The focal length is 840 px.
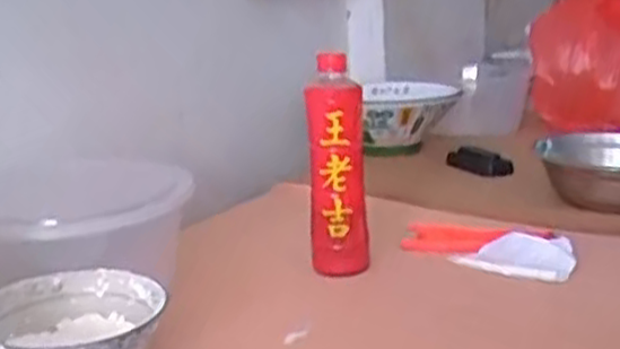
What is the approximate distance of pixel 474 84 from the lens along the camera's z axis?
1584 mm

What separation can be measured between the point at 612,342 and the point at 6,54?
2.382ft

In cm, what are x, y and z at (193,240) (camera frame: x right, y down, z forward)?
(-16.4, 9.2, 118.5)

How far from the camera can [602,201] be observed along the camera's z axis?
0.998 m

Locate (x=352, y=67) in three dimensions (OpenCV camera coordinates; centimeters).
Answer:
(8.2, -20.6, 160.1)

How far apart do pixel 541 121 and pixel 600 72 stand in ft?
0.940

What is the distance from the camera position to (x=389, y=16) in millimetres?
1511

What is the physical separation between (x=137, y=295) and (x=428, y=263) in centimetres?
31.9

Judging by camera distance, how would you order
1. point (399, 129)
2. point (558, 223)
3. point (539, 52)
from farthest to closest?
1. point (539, 52)
2. point (399, 129)
3. point (558, 223)

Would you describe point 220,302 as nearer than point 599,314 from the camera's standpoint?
No

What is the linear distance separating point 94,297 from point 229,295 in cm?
34.1

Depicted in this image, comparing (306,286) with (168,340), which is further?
(168,340)

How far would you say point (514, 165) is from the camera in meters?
1.257

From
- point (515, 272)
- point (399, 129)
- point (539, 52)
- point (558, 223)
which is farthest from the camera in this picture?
point (539, 52)

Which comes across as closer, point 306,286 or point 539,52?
point 306,286

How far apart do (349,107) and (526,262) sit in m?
0.248

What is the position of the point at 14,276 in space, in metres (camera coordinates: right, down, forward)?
(-0.254, 0.087, 0.727)

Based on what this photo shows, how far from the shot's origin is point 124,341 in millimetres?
622

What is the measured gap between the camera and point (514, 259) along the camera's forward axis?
87.5 centimetres

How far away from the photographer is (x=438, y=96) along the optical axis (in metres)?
1.427

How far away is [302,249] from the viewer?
1.072 meters

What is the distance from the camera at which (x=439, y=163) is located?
1.349 metres

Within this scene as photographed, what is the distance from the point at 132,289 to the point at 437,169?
2.314ft
